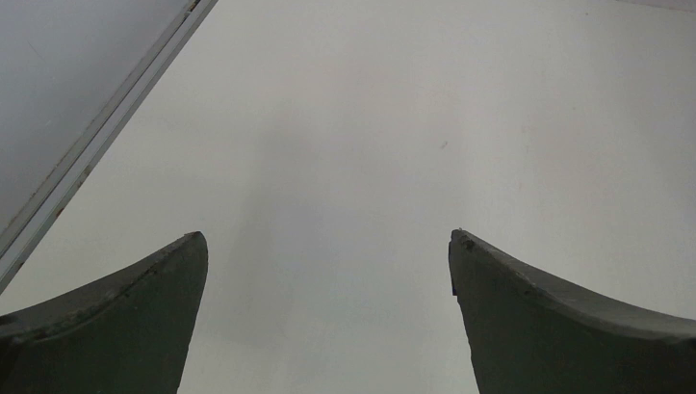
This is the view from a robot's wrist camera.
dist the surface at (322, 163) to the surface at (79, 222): 16.6 cm
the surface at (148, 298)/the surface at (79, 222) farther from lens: the surface at (79, 222)
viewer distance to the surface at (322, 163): 30.0 cm
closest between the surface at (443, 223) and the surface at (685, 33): the surface at (443, 223)
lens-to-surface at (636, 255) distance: 27.3 cm
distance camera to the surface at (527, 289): 9.4 cm
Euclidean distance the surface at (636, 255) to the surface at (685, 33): 28.2 cm
